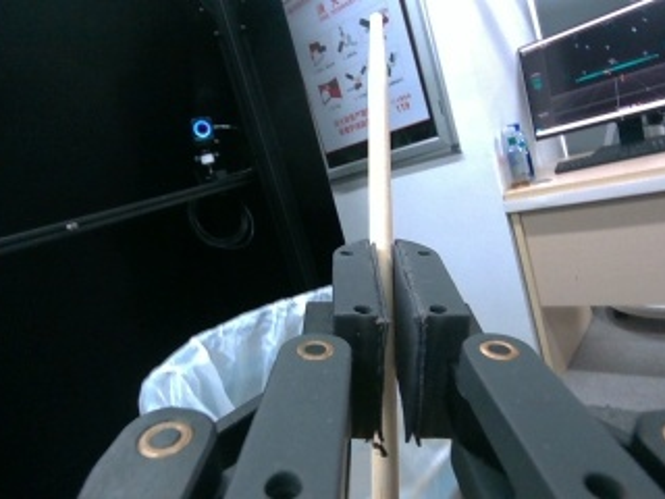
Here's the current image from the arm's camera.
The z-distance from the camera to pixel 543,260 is 147 cm.
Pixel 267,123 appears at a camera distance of 167 cm.
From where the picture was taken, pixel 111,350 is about 135 cm away.
